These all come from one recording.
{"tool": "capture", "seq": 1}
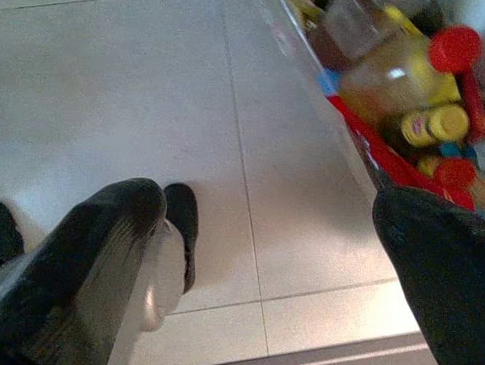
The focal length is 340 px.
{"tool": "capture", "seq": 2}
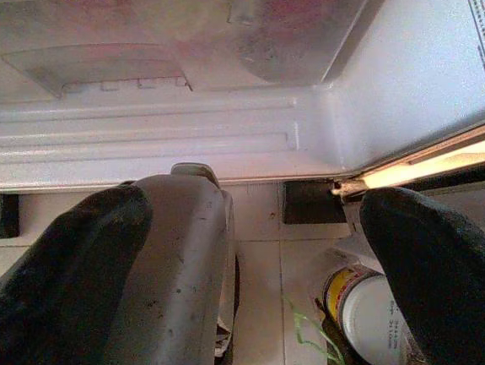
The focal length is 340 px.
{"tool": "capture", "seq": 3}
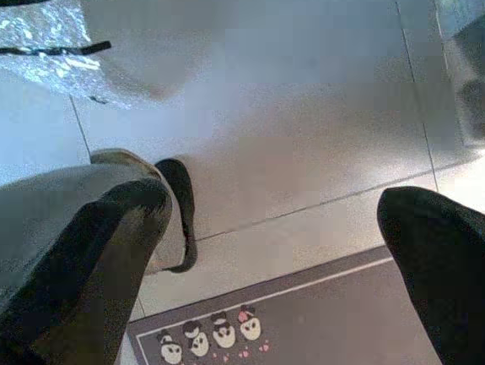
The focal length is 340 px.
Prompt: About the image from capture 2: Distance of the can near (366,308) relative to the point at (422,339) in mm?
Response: 251 millimetres

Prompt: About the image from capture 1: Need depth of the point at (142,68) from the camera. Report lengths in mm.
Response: 634 millimetres

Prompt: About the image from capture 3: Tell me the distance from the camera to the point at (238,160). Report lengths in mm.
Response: 601 millimetres

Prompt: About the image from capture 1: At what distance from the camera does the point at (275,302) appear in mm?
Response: 675 millimetres

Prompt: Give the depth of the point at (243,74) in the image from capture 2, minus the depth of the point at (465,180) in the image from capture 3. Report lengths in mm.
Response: -200 millimetres

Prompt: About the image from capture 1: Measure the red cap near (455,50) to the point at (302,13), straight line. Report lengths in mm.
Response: 199 millimetres

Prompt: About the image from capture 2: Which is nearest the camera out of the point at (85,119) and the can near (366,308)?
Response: the can near (366,308)

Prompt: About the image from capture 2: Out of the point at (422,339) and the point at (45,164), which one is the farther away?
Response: the point at (45,164)

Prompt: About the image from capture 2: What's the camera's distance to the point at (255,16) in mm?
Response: 318 millimetres

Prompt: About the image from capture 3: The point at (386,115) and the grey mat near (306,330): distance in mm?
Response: 416 millimetres

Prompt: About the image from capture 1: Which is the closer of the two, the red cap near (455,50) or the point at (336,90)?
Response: the red cap near (455,50)

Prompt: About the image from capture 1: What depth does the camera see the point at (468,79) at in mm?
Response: 335 millimetres

